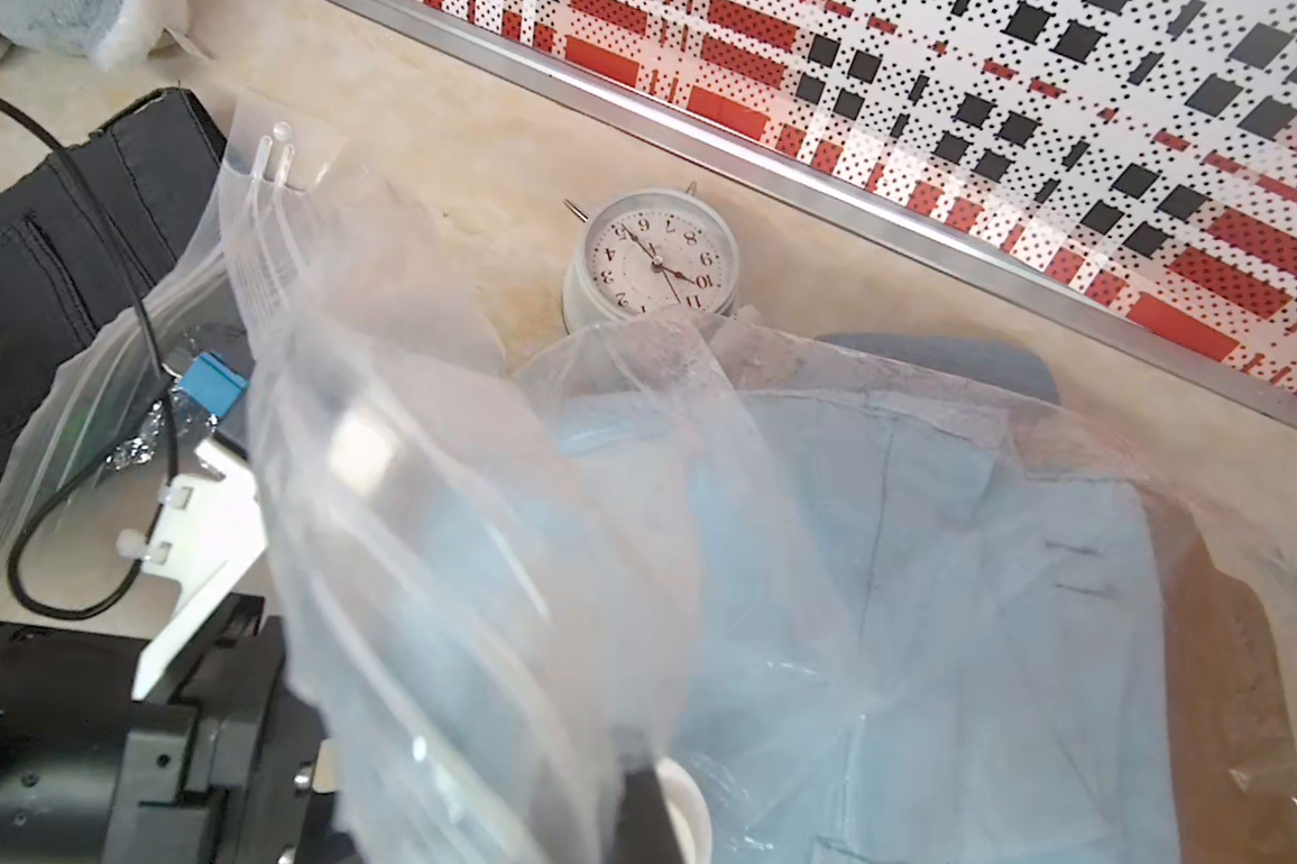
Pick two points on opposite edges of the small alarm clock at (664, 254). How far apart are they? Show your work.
Actual size ≈ 10.9 cm
Endpoints: (569, 265), (738, 246)
Size in the image = sqrt((738 - 569)^2 + (265 - 246)^2) = 170 px
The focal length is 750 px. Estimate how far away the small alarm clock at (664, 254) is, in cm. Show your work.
Distance from the camera = focal length * actual size / size in the image = 750 * 10.9 / 170 = 48.1 cm
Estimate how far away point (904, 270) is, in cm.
54.5
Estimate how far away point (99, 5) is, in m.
0.519
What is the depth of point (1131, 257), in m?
0.526
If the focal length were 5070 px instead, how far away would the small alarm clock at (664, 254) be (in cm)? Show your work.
Distance from the camera = focal length * actual size / size in the image = 5070 * 10.9 / 170 = 325.1 cm
